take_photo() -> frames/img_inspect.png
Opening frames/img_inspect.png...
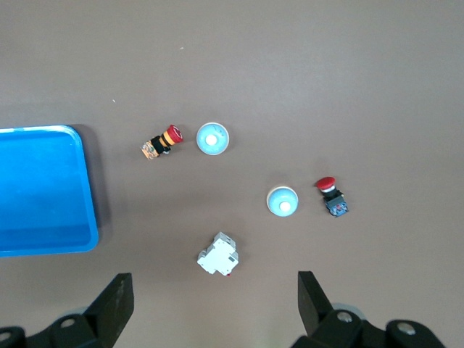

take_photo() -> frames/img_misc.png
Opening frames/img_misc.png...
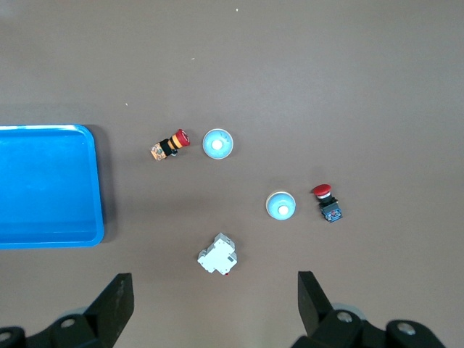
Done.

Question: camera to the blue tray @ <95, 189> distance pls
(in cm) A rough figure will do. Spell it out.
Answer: fifty-eight centimetres

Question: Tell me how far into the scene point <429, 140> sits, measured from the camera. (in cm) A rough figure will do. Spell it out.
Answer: sixty centimetres

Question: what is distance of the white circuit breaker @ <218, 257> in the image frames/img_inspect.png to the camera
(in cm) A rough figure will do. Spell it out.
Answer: fifty-eight centimetres

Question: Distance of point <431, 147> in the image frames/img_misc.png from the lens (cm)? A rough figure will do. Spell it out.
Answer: sixty centimetres

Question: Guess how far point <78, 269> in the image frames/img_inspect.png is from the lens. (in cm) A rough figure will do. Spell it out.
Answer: sixty-three centimetres

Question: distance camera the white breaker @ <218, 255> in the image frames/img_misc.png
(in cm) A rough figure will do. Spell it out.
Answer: sixty-one centimetres

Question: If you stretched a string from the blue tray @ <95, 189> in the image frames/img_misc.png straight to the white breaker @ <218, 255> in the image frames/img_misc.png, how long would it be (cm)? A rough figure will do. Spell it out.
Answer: twenty-nine centimetres

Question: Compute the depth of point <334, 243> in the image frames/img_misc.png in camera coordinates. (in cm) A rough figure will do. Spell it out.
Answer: sixty-four centimetres

